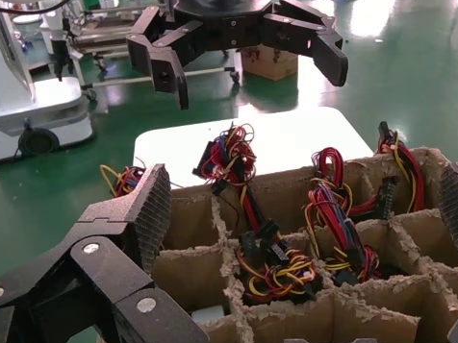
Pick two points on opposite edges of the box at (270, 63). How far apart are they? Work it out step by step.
Real size ≈ 47.7 cm
Opposite edges: (241, 56), (296, 70)
Size in the image = √((296 - 241)² + (70 - 56)²) = 57 px
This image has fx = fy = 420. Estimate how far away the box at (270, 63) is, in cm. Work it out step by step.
Distance from the camera = focal length · real size / size in the image = 420 · 47.7 / 57 = 351.5 cm
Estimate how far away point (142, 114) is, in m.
2.98
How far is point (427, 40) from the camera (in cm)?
408.2
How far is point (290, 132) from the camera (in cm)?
110.0
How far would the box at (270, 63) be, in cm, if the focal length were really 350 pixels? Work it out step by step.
Distance from the camera = focal length · real size / size in the image = 350 · 47.7 / 57 = 292.9 cm
